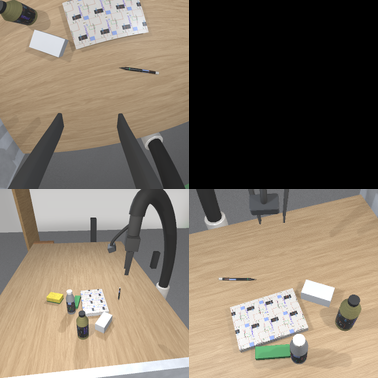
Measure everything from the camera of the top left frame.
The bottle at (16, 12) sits 20.1 centimeters from the camera.
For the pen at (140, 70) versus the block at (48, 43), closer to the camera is the block.
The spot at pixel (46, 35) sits 28.6 centimeters from the camera.
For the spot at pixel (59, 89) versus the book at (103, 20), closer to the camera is the book at (103, 20).
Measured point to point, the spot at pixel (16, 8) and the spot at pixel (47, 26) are 12.7 centimeters apart.
